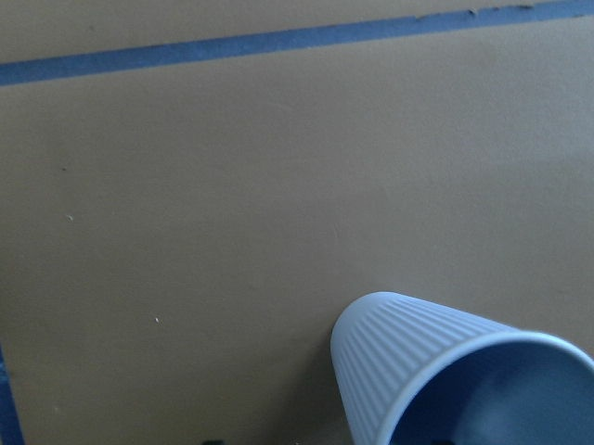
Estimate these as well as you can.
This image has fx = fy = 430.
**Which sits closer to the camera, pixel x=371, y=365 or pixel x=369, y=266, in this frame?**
Pixel x=371, y=365

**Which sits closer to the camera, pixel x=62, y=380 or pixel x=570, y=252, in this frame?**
Pixel x=62, y=380

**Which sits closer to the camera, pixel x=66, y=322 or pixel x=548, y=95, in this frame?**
Pixel x=66, y=322

